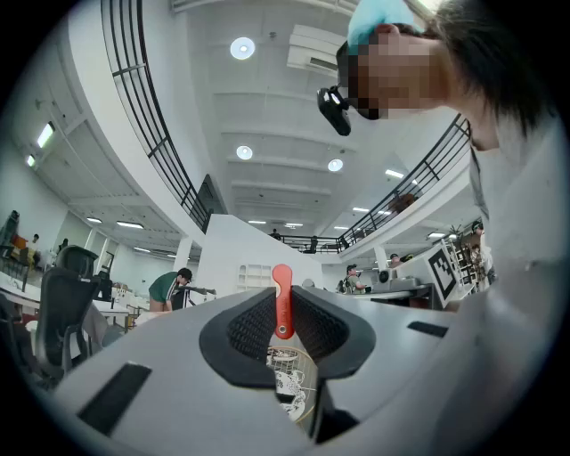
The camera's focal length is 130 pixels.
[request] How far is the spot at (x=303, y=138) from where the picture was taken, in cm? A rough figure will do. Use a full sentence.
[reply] From the lens, the spot at (x=303, y=138) is about 419 centimeters away.
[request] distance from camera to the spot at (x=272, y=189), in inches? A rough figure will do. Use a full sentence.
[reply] Relative to the camera, the spot at (x=272, y=189) sits at a depth of 242 inches.
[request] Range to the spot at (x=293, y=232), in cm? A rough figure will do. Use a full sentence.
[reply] The camera sees the spot at (x=293, y=232) at a depth of 889 centimeters.
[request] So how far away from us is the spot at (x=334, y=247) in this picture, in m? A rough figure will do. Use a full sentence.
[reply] From the lens, the spot at (x=334, y=247) is about 6.35 meters away.
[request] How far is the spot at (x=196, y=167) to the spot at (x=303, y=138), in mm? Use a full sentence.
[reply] A straight line from the spot at (x=196, y=167) to the spot at (x=303, y=138) would be 3616 millimeters long.
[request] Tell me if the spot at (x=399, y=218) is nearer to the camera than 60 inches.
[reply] nope
